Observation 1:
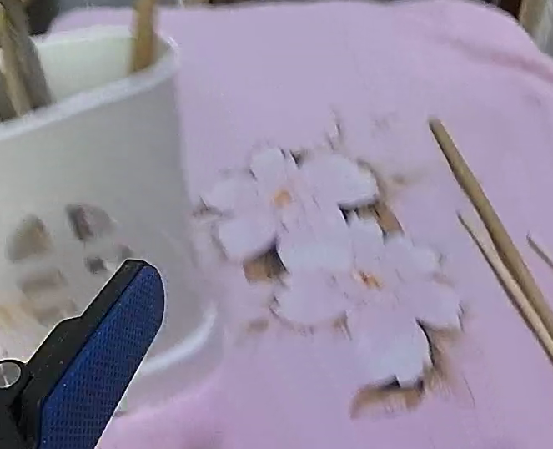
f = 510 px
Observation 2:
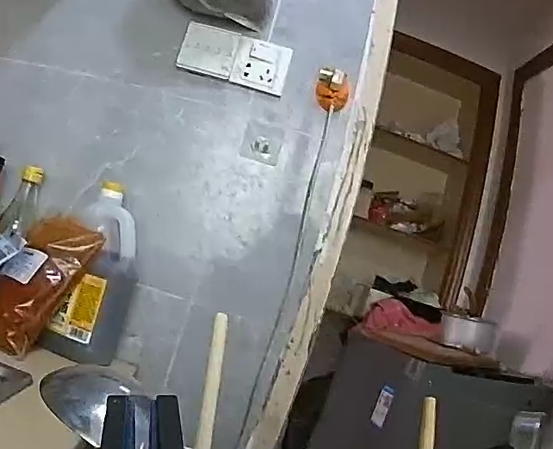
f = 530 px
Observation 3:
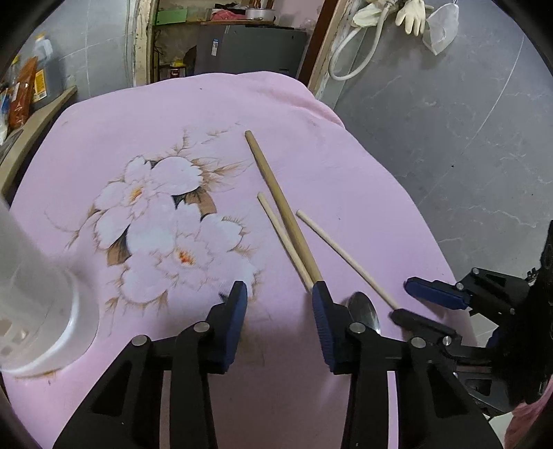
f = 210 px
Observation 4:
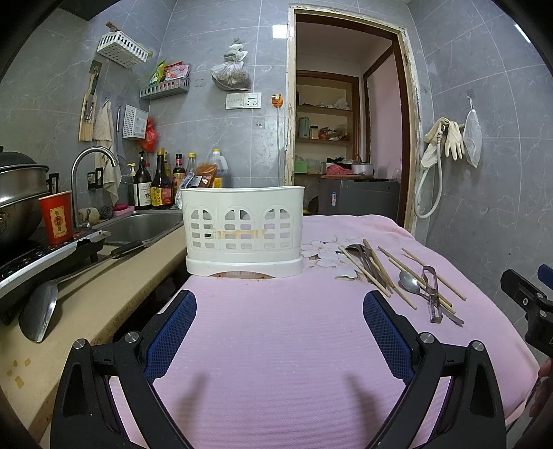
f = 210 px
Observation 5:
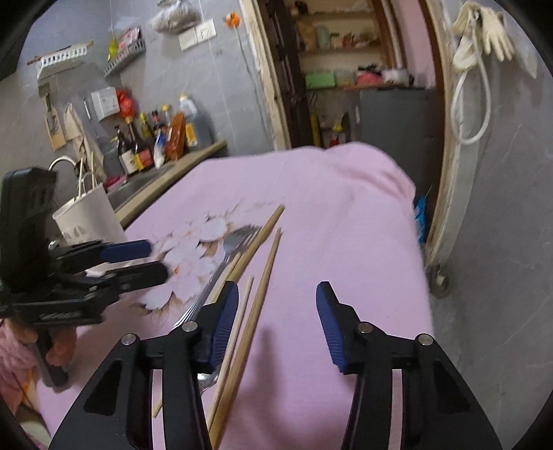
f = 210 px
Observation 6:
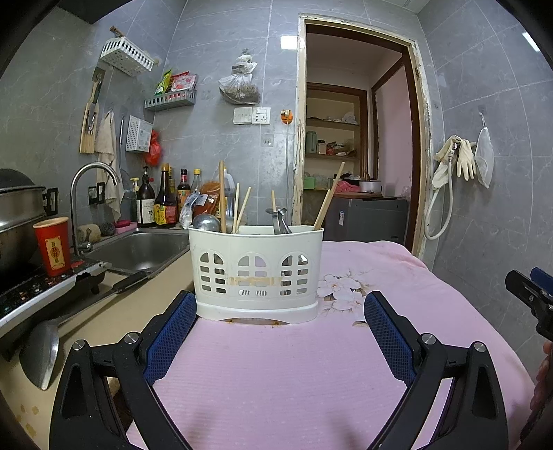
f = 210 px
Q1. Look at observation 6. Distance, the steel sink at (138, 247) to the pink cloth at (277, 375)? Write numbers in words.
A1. seventy-six centimetres

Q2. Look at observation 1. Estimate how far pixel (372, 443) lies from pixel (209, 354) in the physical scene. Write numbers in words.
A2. seven centimetres

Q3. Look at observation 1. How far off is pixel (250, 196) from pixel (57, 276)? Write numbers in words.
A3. sixteen centimetres

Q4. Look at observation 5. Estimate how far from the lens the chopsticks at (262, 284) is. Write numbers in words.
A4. nineteen centimetres

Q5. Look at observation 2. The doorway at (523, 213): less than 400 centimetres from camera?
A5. yes

